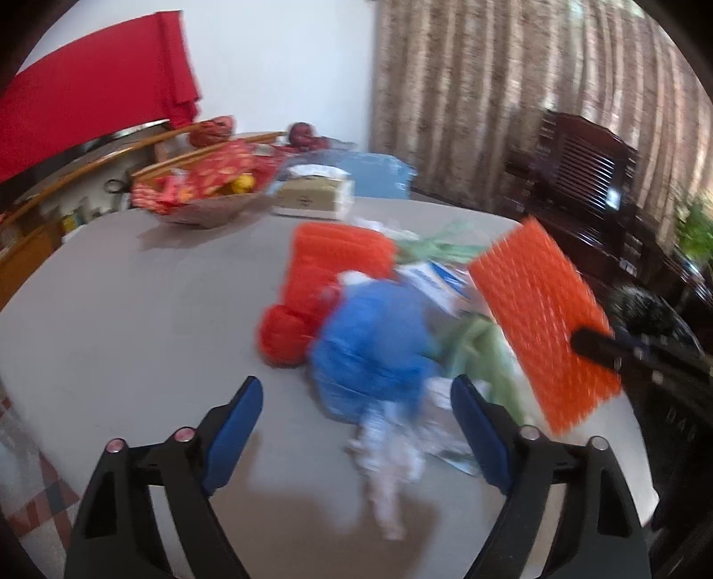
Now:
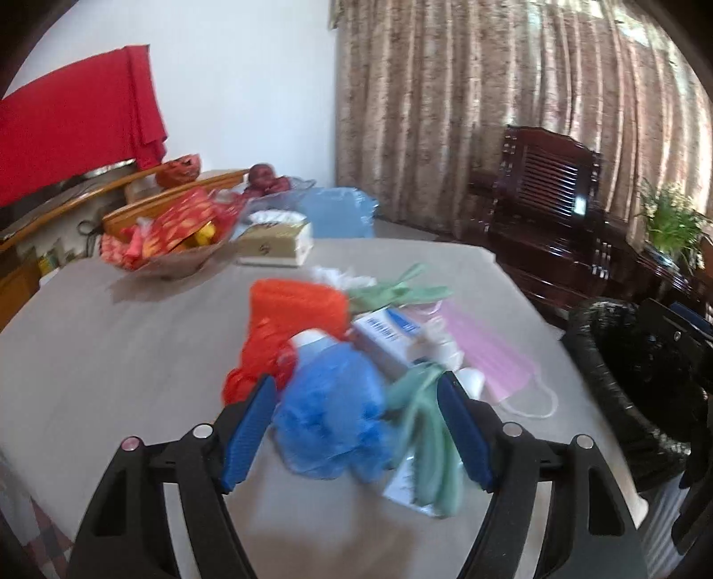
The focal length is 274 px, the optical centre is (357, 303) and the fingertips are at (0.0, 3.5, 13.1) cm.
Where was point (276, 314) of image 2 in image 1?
[320, 254]
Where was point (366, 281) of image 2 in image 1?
[410, 235]
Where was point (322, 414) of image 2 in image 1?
[367, 346]
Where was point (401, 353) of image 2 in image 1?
[445, 303]
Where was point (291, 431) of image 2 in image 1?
[331, 366]
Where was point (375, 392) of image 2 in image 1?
[421, 330]
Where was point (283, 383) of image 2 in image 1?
[325, 318]
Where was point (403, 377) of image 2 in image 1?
[448, 324]
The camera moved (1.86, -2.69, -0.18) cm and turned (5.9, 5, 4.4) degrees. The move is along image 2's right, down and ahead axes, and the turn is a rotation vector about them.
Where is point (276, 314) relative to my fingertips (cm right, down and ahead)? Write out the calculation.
In image 1: (320, 254)
Lens distortion: small
With the camera's turn undone = (320, 254) rotated by (-5.9, -5, -4.4) degrees = (293, 286)
Shift in y = 286 - 314 = -28 px
Pixels from centre = 286 - 303 = -17 px
Depth = (focal length * move down - pixels from centre * move ahead) / shift = (274 * (-2.69) - (-17) * (-0.18)) / (-28) = (-737.06 - 3.06) / (-28) = -740.12 / (-28) = 26.4 cm
Right of the camera: about -8.0 cm
Down from the camera: about 1.1 cm
From the fingertips = (right, down, depth) - fingertips = (-8.0, 1.1, 26.4) - (0.0, 3.5, 13.1) = (-8.0, -2.4, 13.3) cm
If I closed now, would that point be between the fingertips? no
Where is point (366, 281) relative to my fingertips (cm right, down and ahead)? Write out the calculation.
In image 1: (410, 235)
Lens distortion: too large to triangulate
Depth: about 35.1 cm
Right of the camera = (x - centre x) * depth / focal length = (366 - 357) * 35.1 / 274 = 1.2 cm
Down from the camera = (y - centre y) * depth / focal length = (281 - 303) * 35.1 / 274 = -2.8 cm
From the fingertips = (right, down, depth) - fingertips = (1.2, -2.8, 35.1) - (0.0, 3.5, 13.1) = (1.2, -6.3, 22.0) cm
If I closed now, would that point be between the fingertips? no
